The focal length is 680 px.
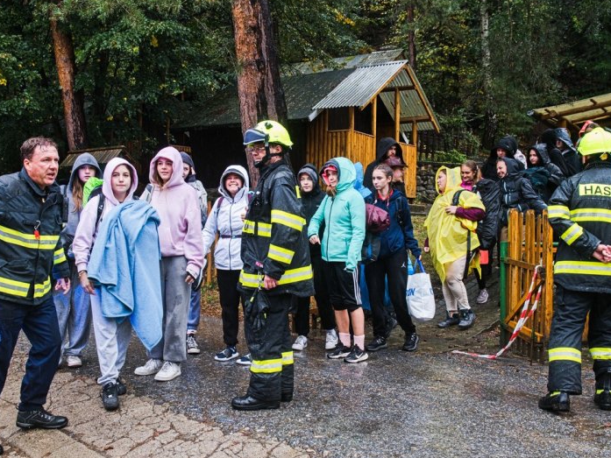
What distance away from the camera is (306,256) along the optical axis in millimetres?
5177

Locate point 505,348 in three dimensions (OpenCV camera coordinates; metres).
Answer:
(1.98, 1.19, 6.74)

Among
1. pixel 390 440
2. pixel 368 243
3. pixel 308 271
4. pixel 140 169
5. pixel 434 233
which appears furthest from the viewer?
pixel 140 169

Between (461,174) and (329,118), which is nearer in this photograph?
(461,174)

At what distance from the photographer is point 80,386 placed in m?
5.57

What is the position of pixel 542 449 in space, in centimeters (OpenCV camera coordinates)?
(147, 137, 419)

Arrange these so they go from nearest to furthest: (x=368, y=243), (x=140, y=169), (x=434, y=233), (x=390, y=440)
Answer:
(x=390, y=440) → (x=368, y=243) → (x=434, y=233) → (x=140, y=169)

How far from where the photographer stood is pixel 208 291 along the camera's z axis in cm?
1136

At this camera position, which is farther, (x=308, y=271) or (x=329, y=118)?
(x=329, y=118)

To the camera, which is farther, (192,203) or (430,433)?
(192,203)

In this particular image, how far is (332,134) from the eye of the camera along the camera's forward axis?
1989cm

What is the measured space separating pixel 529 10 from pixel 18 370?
42.8 ft

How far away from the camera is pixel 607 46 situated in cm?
2457

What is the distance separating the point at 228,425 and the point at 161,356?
59.0 inches

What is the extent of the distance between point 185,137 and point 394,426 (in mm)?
19251

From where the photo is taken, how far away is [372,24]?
3278 centimetres

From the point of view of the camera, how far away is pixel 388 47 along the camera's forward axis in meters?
30.1

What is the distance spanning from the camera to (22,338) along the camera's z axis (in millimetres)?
7464

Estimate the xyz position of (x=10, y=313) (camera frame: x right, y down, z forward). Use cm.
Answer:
(-189, 54, 428)

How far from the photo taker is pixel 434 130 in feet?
77.3

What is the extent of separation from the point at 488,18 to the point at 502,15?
774 cm

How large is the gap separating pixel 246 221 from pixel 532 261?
3079 millimetres

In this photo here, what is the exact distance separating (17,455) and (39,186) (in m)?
1.78
